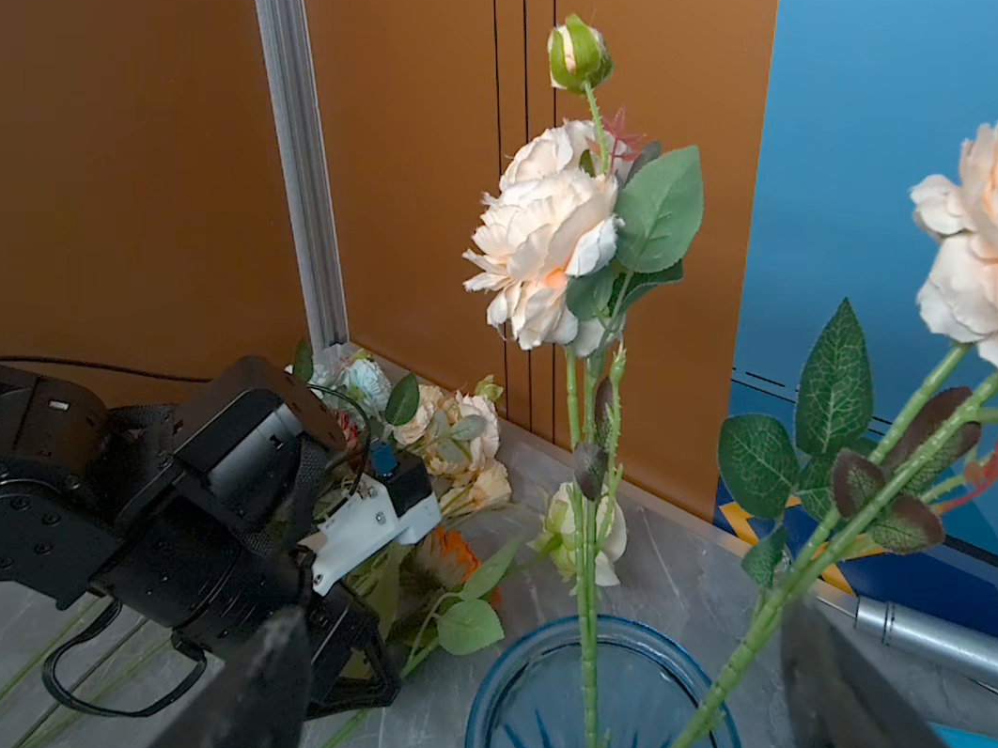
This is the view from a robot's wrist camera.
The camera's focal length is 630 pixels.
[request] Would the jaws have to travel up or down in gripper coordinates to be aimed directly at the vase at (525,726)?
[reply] down
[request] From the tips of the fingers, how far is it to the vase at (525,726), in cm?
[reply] 19.9 cm
